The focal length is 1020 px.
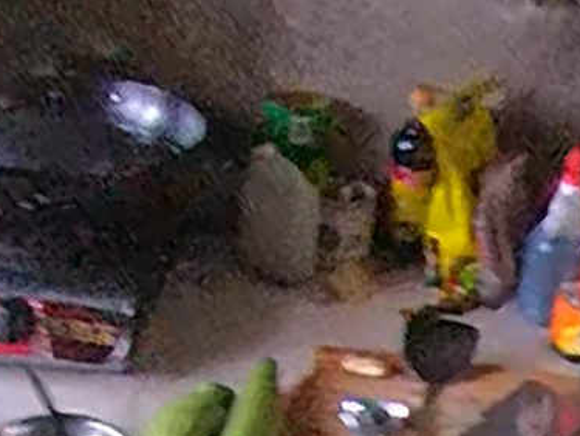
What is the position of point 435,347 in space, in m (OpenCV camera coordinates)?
(0.186, 0.165, 1.294)

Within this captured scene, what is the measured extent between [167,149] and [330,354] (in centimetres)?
41.1

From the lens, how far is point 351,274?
1538 mm

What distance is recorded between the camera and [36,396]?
1203mm

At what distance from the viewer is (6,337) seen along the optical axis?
4.092ft

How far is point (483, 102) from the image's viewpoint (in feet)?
4.742

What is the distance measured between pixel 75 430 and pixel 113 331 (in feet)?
0.614

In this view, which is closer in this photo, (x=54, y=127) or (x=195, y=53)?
(x=54, y=127)

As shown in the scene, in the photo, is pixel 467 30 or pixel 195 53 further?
pixel 467 30

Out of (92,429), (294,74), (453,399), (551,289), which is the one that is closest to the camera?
(92,429)

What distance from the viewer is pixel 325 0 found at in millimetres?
1466

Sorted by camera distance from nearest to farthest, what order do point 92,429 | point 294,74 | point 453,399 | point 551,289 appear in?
point 92,429 < point 453,399 < point 551,289 < point 294,74

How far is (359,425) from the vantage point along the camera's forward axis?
1113mm

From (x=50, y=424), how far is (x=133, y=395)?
0.122 m

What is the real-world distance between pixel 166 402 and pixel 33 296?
0.231m

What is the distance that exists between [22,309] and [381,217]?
543mm

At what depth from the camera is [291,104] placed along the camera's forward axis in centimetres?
153.8

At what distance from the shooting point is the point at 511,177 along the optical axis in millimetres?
1469

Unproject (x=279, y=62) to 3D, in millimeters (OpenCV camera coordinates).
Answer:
(-15, -228, 1527)

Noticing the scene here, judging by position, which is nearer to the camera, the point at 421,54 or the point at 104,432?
the point at 104,432

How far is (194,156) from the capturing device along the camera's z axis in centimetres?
149.0

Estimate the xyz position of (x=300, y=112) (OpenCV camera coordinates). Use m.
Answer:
(0.016, -0.155, 1.517)

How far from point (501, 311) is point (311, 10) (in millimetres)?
502
